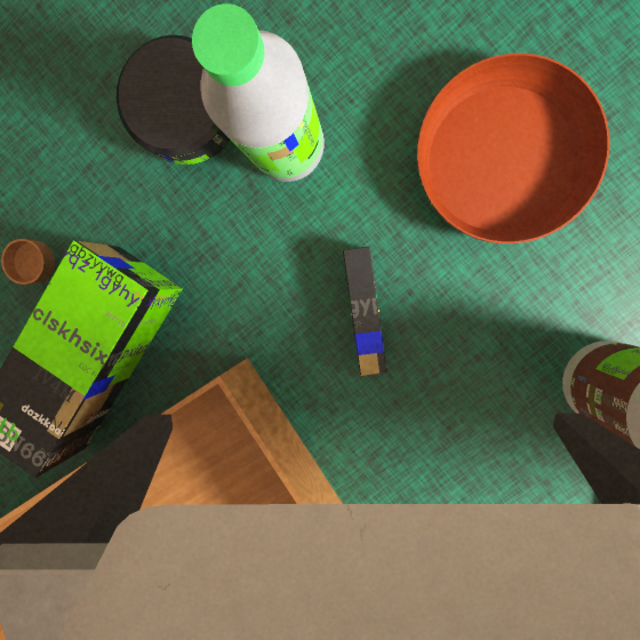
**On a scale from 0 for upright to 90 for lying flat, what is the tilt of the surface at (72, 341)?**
90 degrees

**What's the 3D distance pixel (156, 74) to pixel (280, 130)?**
14.6 centimeters

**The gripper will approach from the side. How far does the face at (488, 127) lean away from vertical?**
90 degrees

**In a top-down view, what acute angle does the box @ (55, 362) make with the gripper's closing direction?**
57 degrees

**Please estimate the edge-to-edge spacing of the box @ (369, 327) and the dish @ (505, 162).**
5.2 centimeters

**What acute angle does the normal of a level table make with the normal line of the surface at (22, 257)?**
1 degree

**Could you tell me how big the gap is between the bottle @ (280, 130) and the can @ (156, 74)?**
1.2 centimeters

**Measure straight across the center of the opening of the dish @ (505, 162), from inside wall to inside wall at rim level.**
12.4 centimeters

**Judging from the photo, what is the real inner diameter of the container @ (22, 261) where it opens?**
3.3 centimeters

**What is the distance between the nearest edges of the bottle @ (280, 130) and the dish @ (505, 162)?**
6.9 centimeters

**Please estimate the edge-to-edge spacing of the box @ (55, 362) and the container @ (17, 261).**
3.8 centimeters

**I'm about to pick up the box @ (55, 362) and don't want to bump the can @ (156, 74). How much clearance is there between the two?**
7.9 centimeters

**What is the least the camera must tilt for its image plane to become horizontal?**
7 degrees

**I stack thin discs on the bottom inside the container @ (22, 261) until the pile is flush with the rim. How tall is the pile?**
1.2 centimeters

